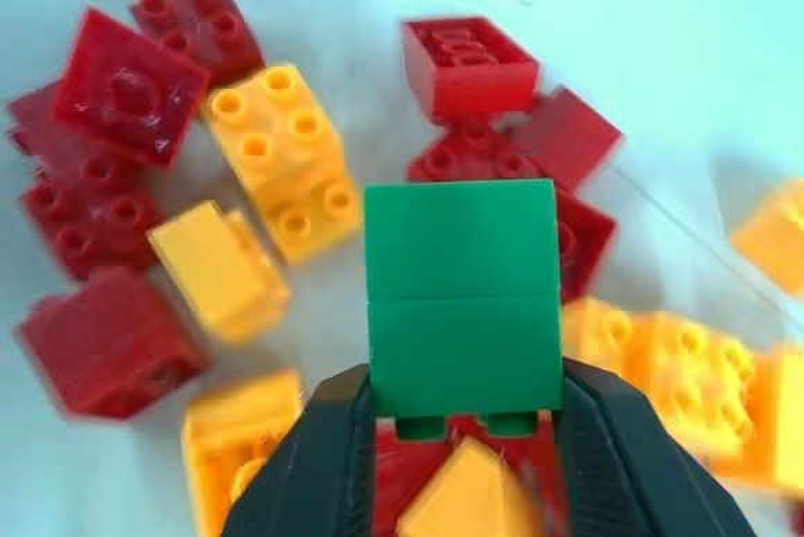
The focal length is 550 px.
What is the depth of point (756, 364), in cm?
15.7
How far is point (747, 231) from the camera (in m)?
0.182
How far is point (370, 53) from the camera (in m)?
0.199
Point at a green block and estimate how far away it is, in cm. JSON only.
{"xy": [458, 354], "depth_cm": 9.1}
